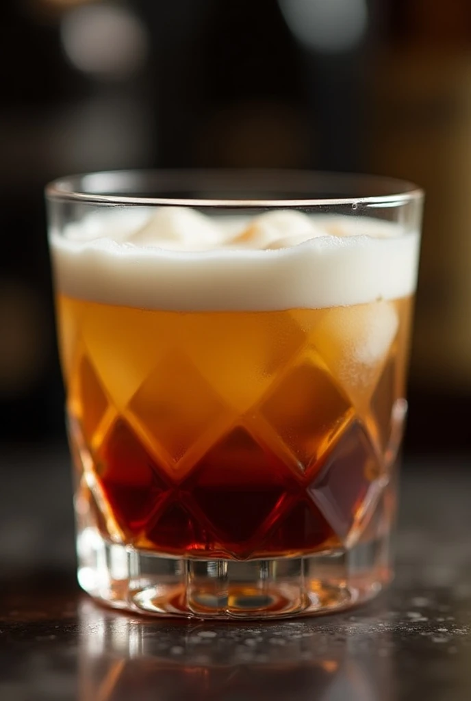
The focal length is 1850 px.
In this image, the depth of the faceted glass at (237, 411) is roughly 0.402 m.
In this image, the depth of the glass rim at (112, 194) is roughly 0.461 m.
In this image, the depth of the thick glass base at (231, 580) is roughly 0.407 m.
